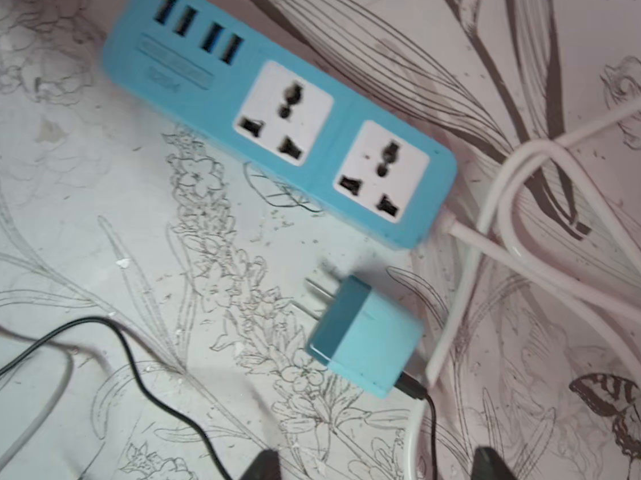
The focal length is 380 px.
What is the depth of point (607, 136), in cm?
21.9
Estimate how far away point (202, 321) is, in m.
0.197
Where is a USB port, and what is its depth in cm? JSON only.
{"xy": [171, 0], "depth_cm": 16.7}
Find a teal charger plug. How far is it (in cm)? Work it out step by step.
Position in the image: (365, 337)
Endpoints: (325, 312), (406, 362)
Apparent size = √((406 − 325)² + (362 − 312)²) = 95 px
Physical size ≈ 4.4 cm
Depth = focal length × physical size ÷ apparent size = 380 × 4.4 ÷ 95 = 17.6 cm
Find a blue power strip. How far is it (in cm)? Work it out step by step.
Position in the image: (186, 55)
Endpoints: (120, 17), (438, 209)
Apparent size = √((438 − 120)² + (209 − 17)²) = 371 px
Physical size ≈ 15.7 cm
Depth = focal length × physical size ÷ apparent size = 380 × 15.7 ÷ 371 = 16.1 cm
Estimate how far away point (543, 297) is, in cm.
21.6
